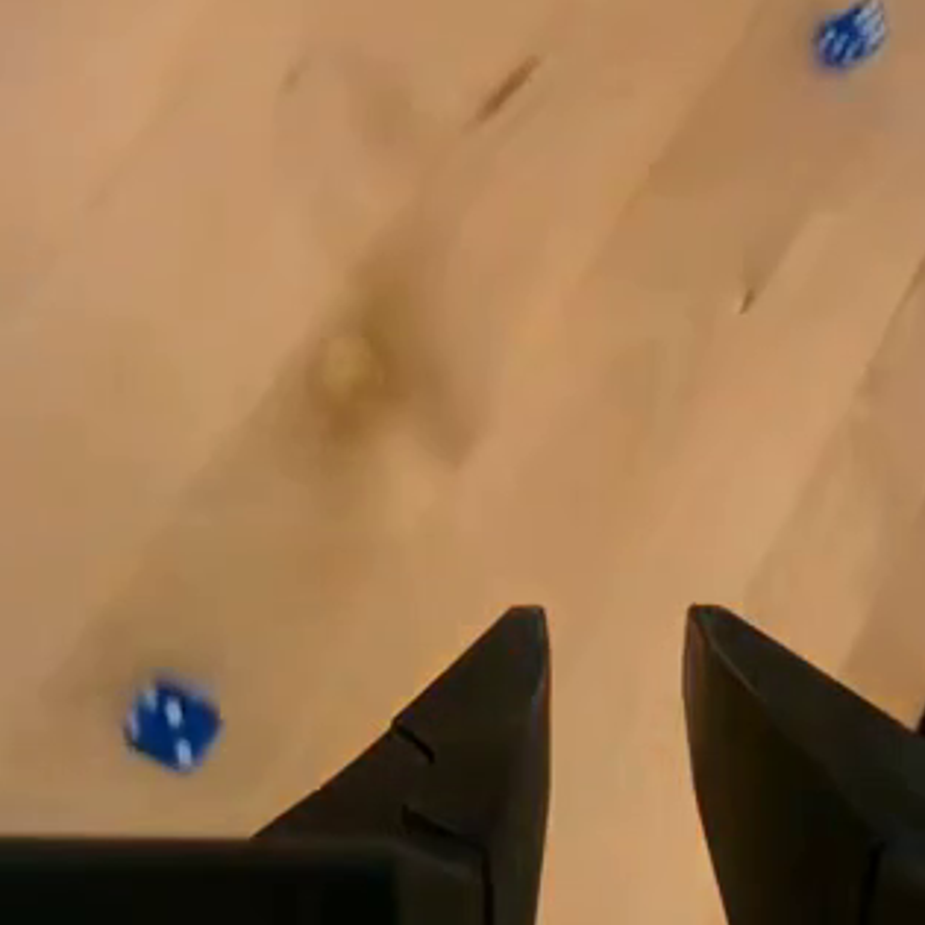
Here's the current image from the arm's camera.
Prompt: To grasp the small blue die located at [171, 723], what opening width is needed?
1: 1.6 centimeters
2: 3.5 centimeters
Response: 1

